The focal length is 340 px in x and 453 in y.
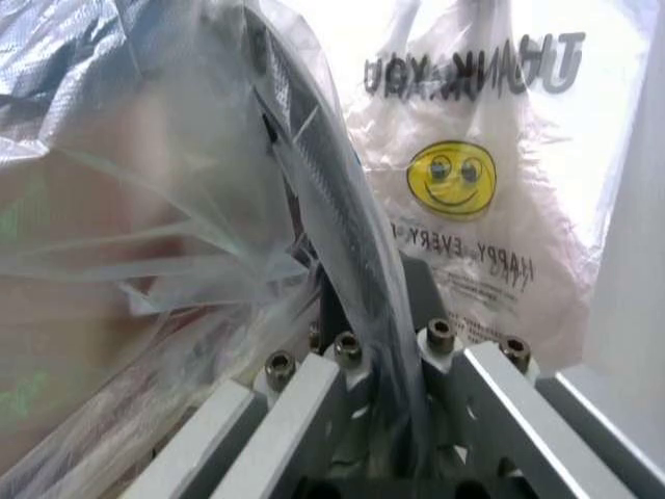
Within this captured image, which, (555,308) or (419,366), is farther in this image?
(555,308)

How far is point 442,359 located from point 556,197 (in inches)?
9.93

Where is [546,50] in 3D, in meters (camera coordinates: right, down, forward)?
(0.189, -0.132, 0.291)

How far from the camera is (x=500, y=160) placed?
0.33 meters

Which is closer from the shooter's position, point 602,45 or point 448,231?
point 602,45

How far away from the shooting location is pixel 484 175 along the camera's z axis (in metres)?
0.35

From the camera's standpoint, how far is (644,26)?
0.859 ft

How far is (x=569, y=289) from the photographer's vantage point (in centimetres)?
26.5

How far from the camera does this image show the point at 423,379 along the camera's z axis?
0.09 metres

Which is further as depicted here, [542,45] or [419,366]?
[542,45]

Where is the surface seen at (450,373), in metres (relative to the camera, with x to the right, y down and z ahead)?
(0.030, 0.023, 0.084)

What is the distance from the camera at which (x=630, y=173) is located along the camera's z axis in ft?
0.97

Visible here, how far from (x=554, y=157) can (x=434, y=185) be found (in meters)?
0.13

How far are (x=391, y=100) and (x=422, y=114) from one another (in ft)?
0.14

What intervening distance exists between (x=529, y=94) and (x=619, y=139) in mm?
74

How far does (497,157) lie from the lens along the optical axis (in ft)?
1.09

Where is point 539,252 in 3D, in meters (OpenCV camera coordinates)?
(0.182, 0.000, 0.290)

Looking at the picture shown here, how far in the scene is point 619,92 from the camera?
0.26 m

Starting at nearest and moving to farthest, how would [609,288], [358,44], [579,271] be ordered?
[579,271]
[609,288]
[358,44]

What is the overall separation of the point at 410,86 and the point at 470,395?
1.221 feet

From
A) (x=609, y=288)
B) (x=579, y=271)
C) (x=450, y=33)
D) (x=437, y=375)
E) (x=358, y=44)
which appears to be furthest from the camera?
(x=358, y=44)

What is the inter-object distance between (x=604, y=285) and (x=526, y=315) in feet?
0.28

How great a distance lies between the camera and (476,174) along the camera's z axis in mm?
360
